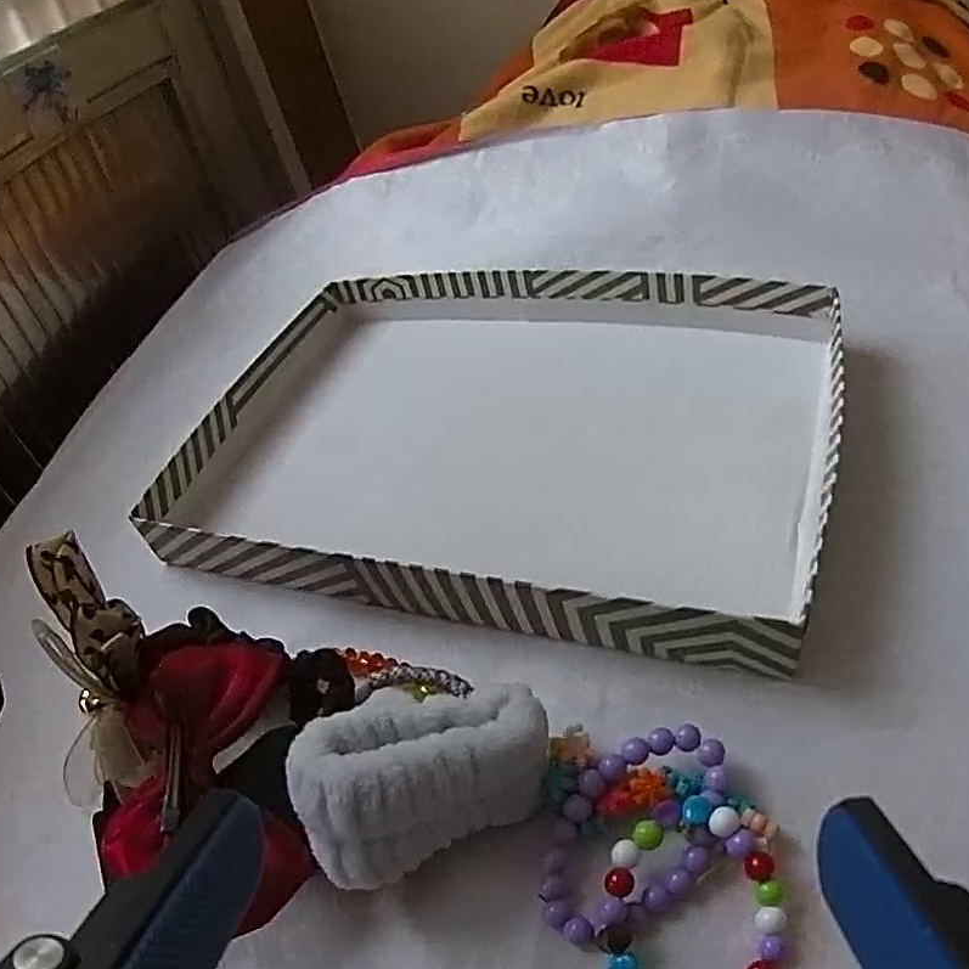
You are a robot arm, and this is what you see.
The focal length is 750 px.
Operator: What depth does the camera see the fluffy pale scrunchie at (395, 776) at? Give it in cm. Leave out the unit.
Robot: 20.3
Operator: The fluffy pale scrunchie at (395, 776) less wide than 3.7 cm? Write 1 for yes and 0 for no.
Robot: 0
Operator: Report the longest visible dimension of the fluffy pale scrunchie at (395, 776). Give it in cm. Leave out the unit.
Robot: 8.1
